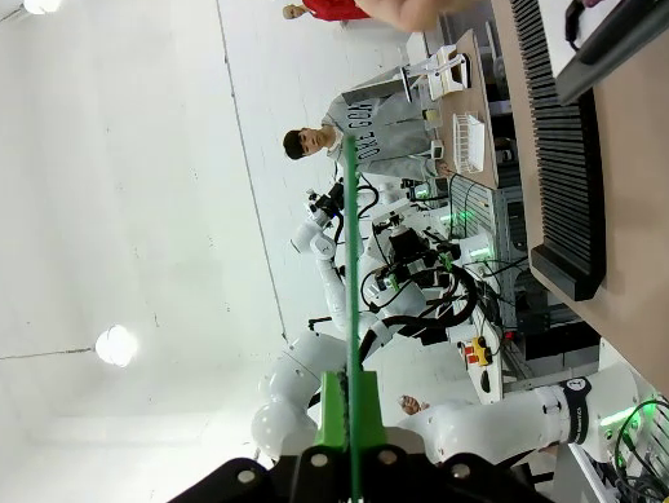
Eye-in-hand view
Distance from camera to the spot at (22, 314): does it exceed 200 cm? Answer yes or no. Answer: Yes.
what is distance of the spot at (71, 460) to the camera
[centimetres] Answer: 398.5
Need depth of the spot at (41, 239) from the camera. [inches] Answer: 194.5
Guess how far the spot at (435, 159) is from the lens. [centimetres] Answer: 269.2
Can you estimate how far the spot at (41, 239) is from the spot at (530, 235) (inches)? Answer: 225.2
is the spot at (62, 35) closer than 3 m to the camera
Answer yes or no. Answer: No.
